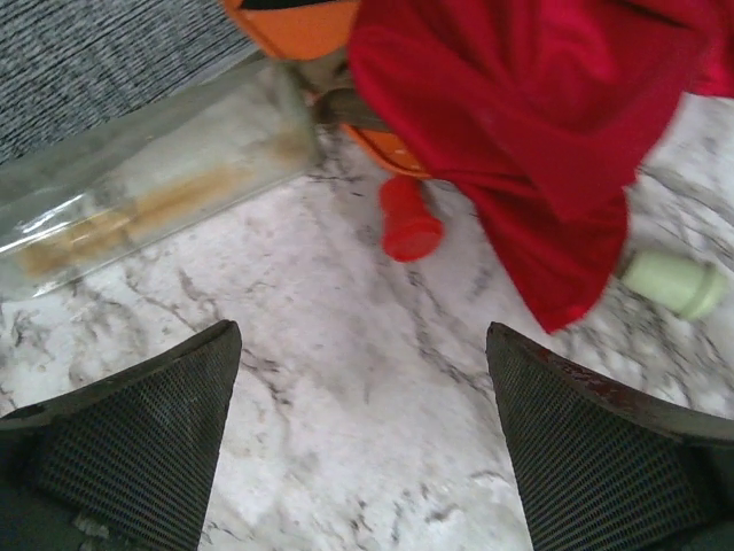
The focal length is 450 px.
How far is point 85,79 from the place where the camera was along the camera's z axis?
0.297 metres

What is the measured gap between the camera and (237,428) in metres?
0.236

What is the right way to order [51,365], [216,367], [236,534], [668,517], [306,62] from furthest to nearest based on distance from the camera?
[306,62] > [51,365] > [236,534] > [216,367] > [668,517]

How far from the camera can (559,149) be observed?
0.210 metres

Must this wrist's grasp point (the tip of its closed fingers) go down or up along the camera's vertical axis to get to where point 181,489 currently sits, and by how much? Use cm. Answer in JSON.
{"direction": "down", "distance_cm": 3.2}

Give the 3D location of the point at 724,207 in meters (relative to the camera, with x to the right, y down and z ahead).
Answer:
(0.235, -0.046, 0.292)

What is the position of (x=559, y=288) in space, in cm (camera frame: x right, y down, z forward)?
(11.2, 0.7, 26.0)

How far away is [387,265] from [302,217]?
60mm

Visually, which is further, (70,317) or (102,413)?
(70,317)

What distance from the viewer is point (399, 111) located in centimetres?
24.3

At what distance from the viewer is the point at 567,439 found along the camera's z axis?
0.283 feet

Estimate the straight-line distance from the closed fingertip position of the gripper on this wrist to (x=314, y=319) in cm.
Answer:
10.9

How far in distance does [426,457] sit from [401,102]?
190mm

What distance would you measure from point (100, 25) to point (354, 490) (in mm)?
318

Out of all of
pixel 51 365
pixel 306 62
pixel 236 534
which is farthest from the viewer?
pixel 306 62

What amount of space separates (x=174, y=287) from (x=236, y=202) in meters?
0.063

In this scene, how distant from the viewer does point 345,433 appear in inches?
9.37

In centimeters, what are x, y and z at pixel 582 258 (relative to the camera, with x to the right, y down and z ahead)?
(12.6, -1.1, 26.1)

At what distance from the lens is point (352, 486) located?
230 mm

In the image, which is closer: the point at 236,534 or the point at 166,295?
the point at 236,534

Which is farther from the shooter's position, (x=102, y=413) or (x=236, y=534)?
(x=236, y=534)

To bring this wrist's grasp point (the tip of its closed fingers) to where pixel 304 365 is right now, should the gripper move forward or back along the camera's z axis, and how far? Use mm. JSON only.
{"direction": "forward", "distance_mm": 98}

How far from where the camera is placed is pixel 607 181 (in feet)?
0.730

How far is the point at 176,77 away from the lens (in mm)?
344

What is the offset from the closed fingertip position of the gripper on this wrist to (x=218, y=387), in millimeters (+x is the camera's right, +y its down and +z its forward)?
(-36, 14, -21)

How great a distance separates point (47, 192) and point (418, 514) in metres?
0.266

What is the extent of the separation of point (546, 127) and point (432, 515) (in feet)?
0.651
